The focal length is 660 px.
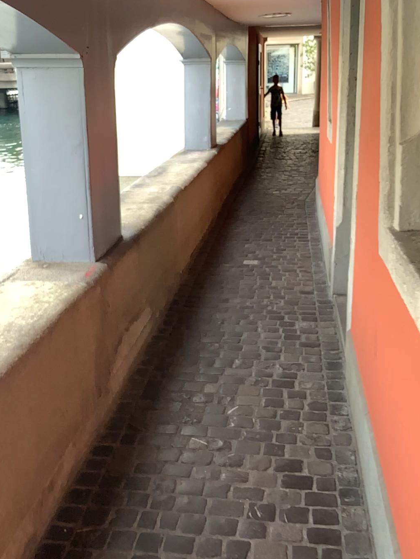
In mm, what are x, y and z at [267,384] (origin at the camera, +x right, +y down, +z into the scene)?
(274, 497, 3147)

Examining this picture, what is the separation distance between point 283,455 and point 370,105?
1.45 meters

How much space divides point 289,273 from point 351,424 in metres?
2.11

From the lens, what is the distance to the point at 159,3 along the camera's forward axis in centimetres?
394

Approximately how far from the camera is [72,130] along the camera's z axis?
2775 mm

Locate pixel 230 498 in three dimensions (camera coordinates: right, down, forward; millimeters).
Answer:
(73, 773, 2341)

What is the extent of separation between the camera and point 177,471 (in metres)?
2.51

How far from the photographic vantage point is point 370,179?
8.89 feet

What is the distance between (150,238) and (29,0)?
5.87ft

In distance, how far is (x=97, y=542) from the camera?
2.14 metres

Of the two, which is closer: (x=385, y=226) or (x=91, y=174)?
(x=385, y=226)

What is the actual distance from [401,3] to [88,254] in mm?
1671

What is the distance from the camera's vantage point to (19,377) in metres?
2.02

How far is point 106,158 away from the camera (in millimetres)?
3051

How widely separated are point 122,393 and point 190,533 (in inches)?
40.2

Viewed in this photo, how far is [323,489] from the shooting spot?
238 cm

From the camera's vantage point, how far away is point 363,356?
2.56 m

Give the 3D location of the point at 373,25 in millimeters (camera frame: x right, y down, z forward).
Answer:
(626, -976, 2545)

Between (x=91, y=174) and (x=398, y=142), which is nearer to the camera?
(x=398, y=142)

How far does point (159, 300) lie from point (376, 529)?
215 cm
